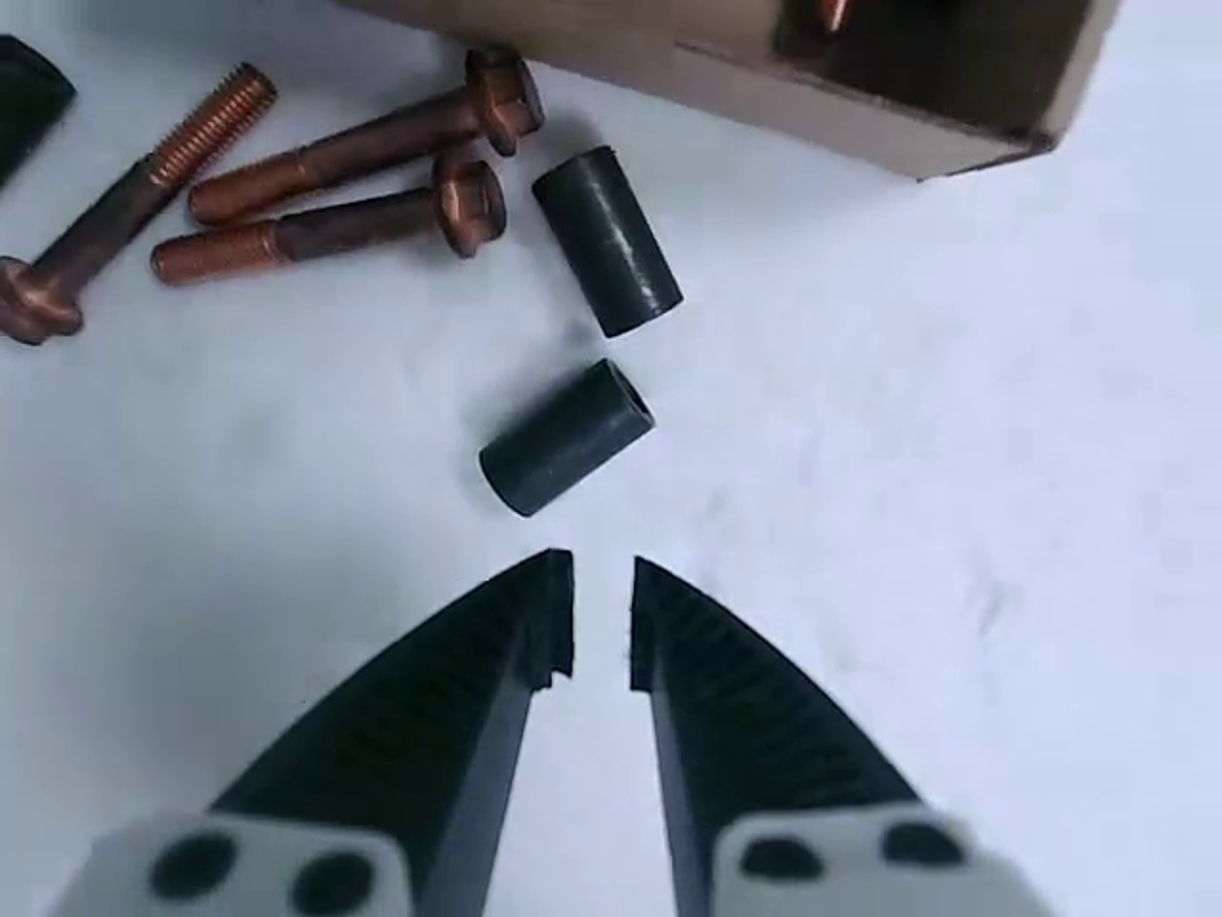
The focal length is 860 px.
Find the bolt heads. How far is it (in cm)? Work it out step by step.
Position in the image: (466, 207)
Opposite edges: (465, 164), (477, 247)
Span in the image = √((477 - 465)² + (247 - 164)²) = 84 px
True span ≈ 1.6 cm
Distance from the camera = focal length · true span / span in the image = 860 · 1.6 / 84 = 16.4 cm
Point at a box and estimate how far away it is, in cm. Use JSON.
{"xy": [659, 42], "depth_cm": 13.1}
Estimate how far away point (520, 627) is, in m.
0.118
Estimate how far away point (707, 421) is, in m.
0.189
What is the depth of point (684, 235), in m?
0.181
